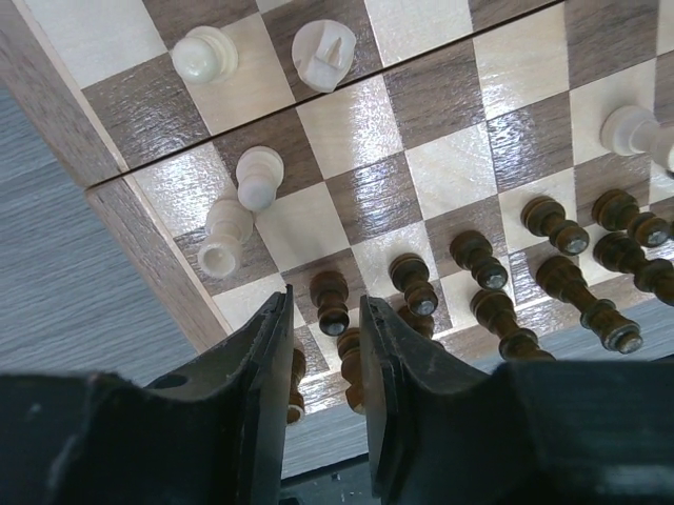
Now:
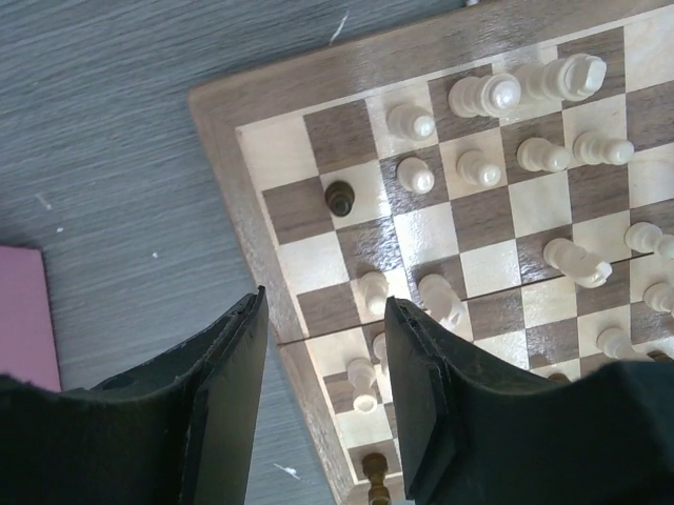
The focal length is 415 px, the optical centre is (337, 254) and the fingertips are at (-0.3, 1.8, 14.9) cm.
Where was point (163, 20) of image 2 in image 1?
out of view
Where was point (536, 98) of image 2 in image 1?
out of view
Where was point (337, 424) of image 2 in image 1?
[216, 310]
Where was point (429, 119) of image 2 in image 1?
out of view
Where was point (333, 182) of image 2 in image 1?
out of view
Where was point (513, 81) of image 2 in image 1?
out of view
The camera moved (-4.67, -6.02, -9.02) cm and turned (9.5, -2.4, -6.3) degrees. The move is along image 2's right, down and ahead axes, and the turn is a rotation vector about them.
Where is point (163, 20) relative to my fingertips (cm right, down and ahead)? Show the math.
In image 1: out of view, so can't triangulate
Depth by eye: about 20.4 cm
Right of the camera: about -8.7 cm
Down from the camera: about -11.7 cm
Offset = (right, down, depth) - fingertips = (-8.7, -11.7, 20.4) - (-0.3, 1.8, 14.9) = (-8.4, -13.5, 5.5) cm
Between the fingers? no
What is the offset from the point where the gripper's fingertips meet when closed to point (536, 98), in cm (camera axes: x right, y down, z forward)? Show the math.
In image 1: out of view, so can't triangulate
Depth by eye: about 18.3 cm
Right of the camera: about 8.9 cm
Down from the camera: about -7.0 cm
Offset = (right, down, depth) - fingertips = (8.9, -7.0, 18.3) - (-0.3, 1.8, 14.9) = (9.2, -8.8, 3.4) cm
Between the fingers? no
